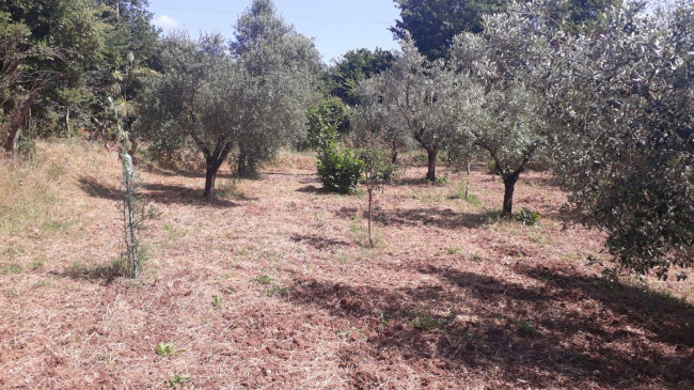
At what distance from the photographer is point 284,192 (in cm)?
1634

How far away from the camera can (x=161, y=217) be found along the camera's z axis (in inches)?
419

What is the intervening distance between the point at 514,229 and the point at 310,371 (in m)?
8.41

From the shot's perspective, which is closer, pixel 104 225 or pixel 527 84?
pixel 527 84

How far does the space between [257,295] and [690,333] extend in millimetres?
5392

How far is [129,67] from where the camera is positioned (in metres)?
20.7

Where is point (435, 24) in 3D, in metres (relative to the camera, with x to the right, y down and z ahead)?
(7.63, -14.79, 39.44)

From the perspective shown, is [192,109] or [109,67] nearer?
[192,109]

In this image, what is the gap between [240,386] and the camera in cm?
395

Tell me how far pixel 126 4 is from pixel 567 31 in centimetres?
2702

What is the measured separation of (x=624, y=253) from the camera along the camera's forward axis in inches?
182

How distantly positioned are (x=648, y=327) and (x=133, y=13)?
2885 centimetres

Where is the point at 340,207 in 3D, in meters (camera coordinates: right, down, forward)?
(-0.21, 0.38, 13.65)

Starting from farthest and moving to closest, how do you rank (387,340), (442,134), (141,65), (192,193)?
(141,65), (442,134), (192,193), (387,340)

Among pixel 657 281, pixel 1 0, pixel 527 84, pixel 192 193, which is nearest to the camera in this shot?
pixel 527 84

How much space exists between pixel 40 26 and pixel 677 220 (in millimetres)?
14823

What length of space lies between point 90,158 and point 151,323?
1222 cm

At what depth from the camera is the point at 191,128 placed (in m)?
13.3

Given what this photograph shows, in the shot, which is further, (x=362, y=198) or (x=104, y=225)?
(x=362, y=198)

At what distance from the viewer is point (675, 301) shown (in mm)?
6758

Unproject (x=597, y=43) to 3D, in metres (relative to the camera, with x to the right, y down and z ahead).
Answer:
(2.68, -1.62, 4.87)

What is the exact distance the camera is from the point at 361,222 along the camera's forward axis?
38.0 feet

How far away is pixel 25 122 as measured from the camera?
14172mm
